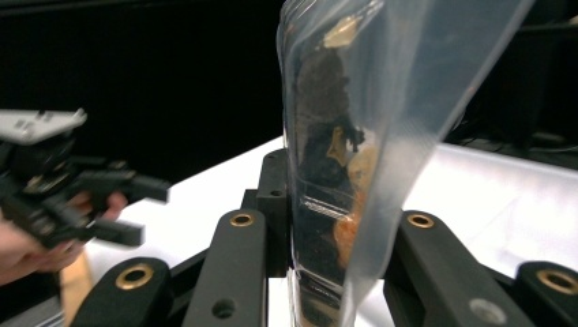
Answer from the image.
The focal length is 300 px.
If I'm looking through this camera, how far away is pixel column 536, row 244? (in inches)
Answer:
Looking through the camera, pixel column 536, row 244 is about 10.7 in away.
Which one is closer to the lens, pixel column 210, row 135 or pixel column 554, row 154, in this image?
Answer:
Between pixel column 210, row 135 and pixel column 554, row 154, the one more in the foreground is pixel column 210, row 135.
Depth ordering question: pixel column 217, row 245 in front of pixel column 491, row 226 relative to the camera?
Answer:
yes
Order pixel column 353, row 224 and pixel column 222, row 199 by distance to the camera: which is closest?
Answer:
Of pixel column 353, row 224 and pixel column 222, row 199, the shallower in depth is pixel column 353, row 224.
